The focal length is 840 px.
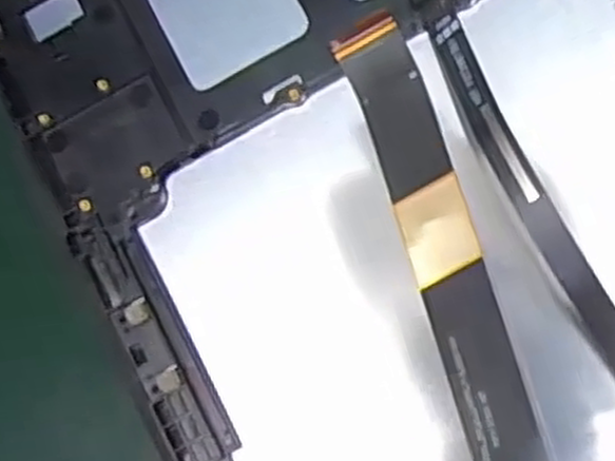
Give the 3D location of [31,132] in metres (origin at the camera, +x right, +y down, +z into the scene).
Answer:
(-0.058, -0.020, 0.183)

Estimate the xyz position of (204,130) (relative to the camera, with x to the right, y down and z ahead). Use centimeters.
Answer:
(-2.1, -2.1, 17.8)

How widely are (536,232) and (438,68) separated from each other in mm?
40

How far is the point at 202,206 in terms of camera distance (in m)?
0.194

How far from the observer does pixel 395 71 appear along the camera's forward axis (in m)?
0.171

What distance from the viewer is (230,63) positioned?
7.02 inches

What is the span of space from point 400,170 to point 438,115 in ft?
0.044

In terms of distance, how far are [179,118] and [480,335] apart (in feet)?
0.250

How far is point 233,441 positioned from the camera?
0.544 ft

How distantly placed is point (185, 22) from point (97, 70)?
0.021 m

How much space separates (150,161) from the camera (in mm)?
176

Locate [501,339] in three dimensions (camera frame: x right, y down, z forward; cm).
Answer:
(3.7, 2.1, 15.7)

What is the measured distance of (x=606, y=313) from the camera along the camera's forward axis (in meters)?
0.150

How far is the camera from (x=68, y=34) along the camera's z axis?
0.186 m

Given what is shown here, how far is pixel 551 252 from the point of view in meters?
0.152

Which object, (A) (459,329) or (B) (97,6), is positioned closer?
(A) (459,329)

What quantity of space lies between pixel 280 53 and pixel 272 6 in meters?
0.010

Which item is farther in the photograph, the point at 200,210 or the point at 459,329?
the point at 200,210

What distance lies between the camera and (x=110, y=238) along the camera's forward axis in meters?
0.174

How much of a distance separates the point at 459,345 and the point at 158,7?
0.313ft
